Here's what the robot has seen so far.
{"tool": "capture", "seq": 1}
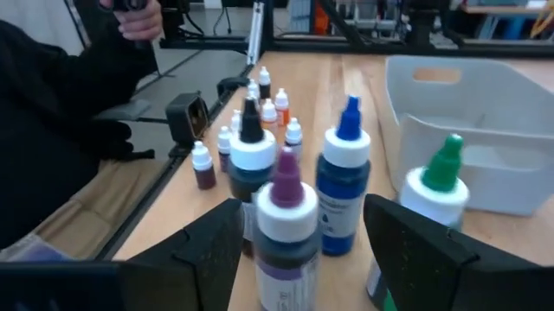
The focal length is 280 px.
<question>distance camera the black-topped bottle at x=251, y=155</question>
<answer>6 inches</answer>
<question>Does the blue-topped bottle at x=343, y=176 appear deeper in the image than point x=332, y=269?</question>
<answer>no</answer>
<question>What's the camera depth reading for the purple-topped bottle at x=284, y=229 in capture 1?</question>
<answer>5 inches</answer>
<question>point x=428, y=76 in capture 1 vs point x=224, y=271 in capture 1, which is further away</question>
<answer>point x=428, y=76 in capture 1</answer>
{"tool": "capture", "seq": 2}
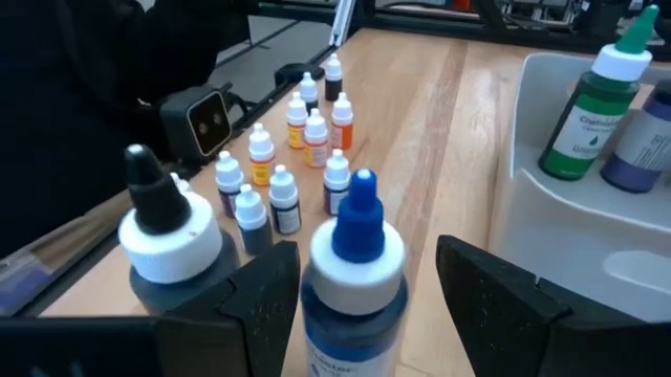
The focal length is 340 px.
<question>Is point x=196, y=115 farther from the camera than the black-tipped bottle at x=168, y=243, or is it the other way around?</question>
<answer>point x=196, y=115</answer>
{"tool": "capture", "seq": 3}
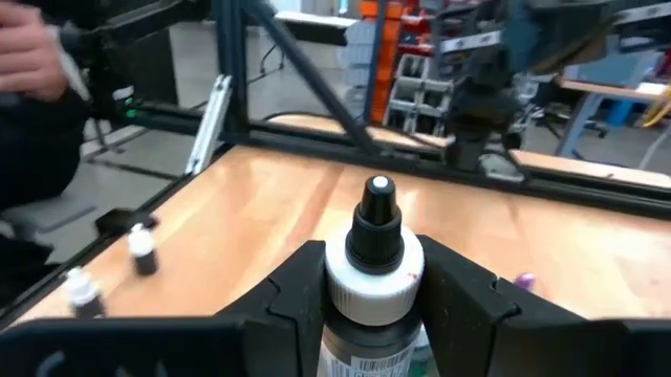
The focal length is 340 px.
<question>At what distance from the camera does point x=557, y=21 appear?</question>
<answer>9 inches</answer>
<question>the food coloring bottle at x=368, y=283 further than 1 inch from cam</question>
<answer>yes</answer>
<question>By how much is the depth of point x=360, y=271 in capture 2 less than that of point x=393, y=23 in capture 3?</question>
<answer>79 inches</answer>
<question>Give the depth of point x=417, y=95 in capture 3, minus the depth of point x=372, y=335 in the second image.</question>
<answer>75 inches</answer>
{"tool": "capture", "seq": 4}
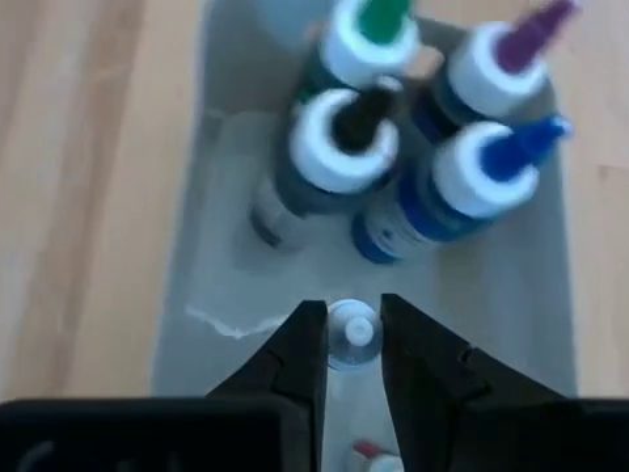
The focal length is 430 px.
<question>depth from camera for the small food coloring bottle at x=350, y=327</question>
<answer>4 inches</answer>
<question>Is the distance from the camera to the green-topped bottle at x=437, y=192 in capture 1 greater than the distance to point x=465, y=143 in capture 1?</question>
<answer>no</answer>
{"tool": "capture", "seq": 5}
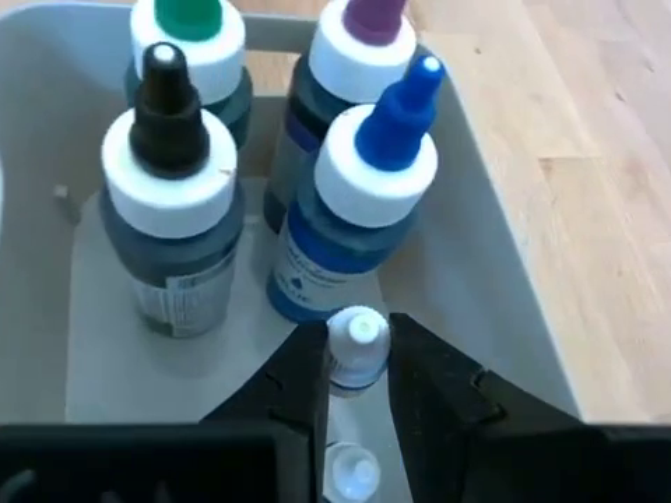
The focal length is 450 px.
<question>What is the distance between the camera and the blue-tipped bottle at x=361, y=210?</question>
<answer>4 inches</answer>
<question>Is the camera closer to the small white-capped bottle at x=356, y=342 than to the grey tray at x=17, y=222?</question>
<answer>yes</answer>
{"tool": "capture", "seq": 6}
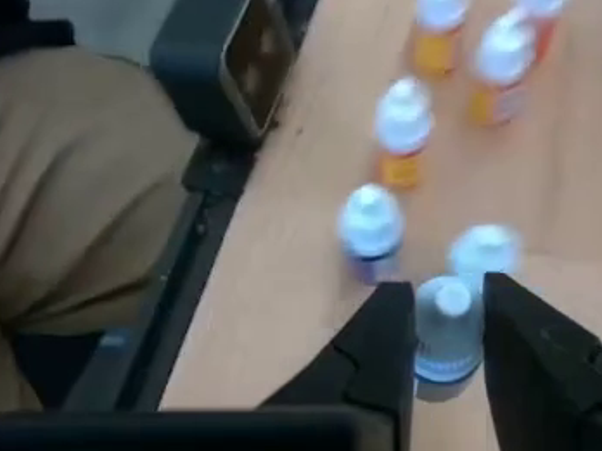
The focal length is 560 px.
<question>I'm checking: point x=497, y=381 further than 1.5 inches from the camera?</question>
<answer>yes</answer>
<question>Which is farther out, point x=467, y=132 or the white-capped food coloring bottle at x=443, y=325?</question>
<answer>point x=467, y=132</answer>
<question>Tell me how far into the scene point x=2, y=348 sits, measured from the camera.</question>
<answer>19 inches</answer>
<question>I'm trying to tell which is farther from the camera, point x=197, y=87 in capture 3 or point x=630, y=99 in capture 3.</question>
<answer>point x=197, y=87 in capture 3</answer>
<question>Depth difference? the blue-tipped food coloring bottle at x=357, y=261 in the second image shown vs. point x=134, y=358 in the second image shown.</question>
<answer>2 inches</answer>
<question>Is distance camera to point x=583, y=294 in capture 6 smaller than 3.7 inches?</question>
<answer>no</answer>
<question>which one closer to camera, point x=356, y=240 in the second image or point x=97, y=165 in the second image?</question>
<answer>point x=356, y=240 in the second image</answer>
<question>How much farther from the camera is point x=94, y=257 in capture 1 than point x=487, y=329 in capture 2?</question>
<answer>5 inches</answer>
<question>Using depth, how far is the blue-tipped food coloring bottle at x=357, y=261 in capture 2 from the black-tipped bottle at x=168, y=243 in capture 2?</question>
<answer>2 inches</answer>
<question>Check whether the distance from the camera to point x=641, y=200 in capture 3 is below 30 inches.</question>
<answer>yes</answer>
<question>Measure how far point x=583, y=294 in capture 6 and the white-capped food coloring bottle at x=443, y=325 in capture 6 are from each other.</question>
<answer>4 inches</answer>
